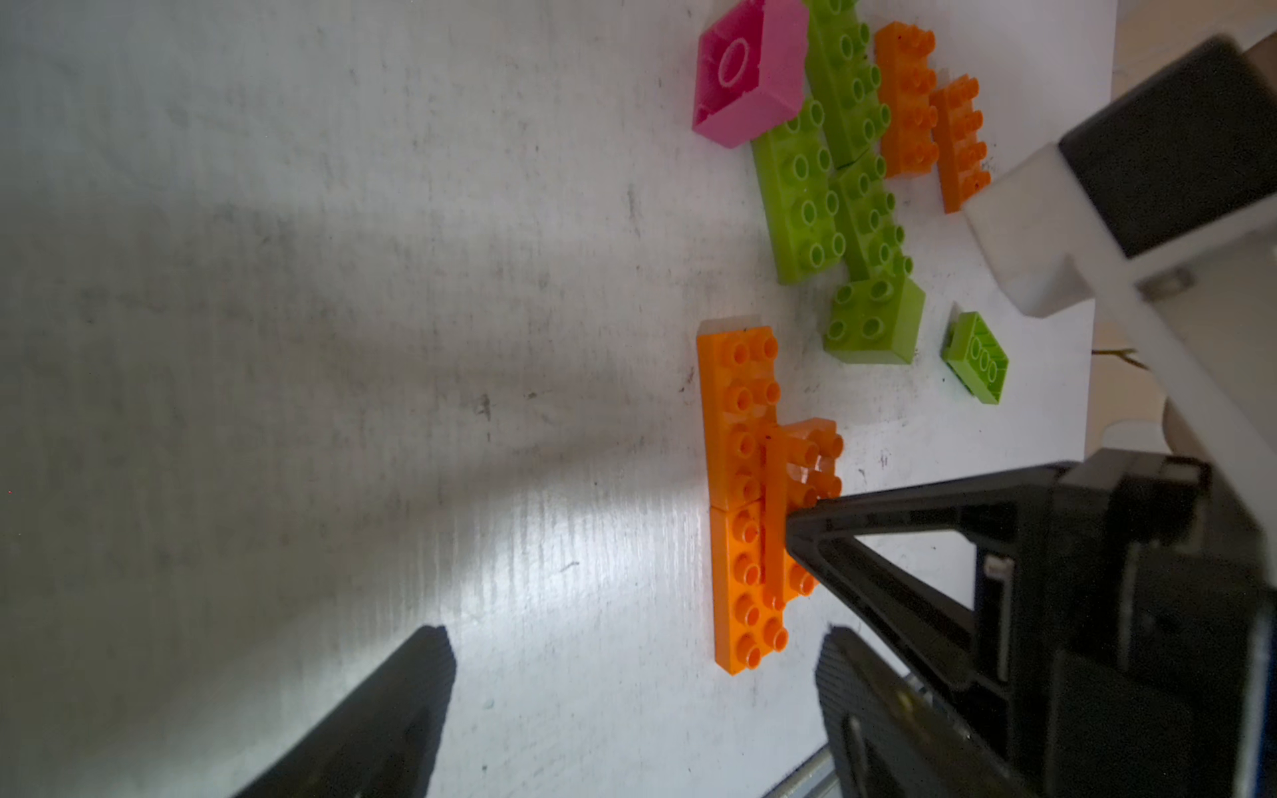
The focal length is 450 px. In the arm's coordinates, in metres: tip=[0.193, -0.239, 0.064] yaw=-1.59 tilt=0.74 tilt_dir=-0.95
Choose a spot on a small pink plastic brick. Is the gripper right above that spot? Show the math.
Small pink plastic brick: pixel (751, 56)
Where the gripper would land: (537, 567)
Offset right in the image ≈ 0.058 m
Offset up in the image ≈ 0.146 m
Image right, in the arm's axes = (cos(yaw), sin(yaw)) = (cos(-1.59), sin(-1.59)) = (-0.019, -1.000)
Image up, in the arm's axes = (-sin(yaw), cos(yaw)) = (1.000, -0.019)
Move = offset right · image right + offset up · image up = 0.058 · (-0.019, -1.000) + 0.146 · (1.000, -0.019) = (0.145, -0.061) m
New position = tip + move = (0.193, -0.239) + (0.145, -0.061) = (0.338, -0.300) m
Length of the move = √(0.145² + (-0.061)²) = 0.157 m
Lined up (within 0.02 m)? 0.157 ≥ 0.02, so no
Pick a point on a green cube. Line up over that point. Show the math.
Green cube: pixel (791, 156)
Where the gripper would land: (537, 567)
Offset right in the image ≈ 0.095 m
Offset up in the image ≈ 0.132 m
Image right, in the arm's axes = (cos(yaw), sin(yaw)) = (cos(-1.59), sin(-1.59)) = (-0.019, -1.000)
Image up, in the arm's axes = (-sin(yaw), cos(yaw)) = (1.000, -0.019)
Move = offset right · image right + offset up · image up = 0.095 · (-0.019, -1.000) + 0.132 · (1.000, -0.019) = (0.130, -0.098) m
New position = tip + move = (0.193, -0.239) + (0.130, -0.098) = (0.323, -0.337) m
Length of the move = √(0.130² + (-0.098)²) = 0.163 m
Already lined up (within 0.02 m)? 0.163 ≥ 0.02, so no
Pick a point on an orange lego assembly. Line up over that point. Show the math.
Orange lego assembly: pixel (964, 178)
Where the gripper would land: (537, 567)
Offset right in the image ≈ 0.253 m
Offset up in the image ≈ 0.159 m
Image right, in the arm's axes = (cos(yaw), sin(yaw)) = (cos(-1.59), sin(-1.59)) = (-0.019, -1.000)
Image up, in the arm's axes = (-sin(yaw), cos(yaw)) = (1.000, -0.019)
Move = offset right · image right + offset up · image up = 0.253 · (-0.019, -1.000) + 0.159 · (1.000, -0.019) = (0.154, -0.256) m
New position = tip + move = (0.193, -0.239) + (0.154, -0.256) = (0.347, -0.495) m
Length of the move = √(0.154² + (-0.256)²) = 0.299 m
Already lined up (within 0.02 m)? 0.299 ≥ 0.02, so no
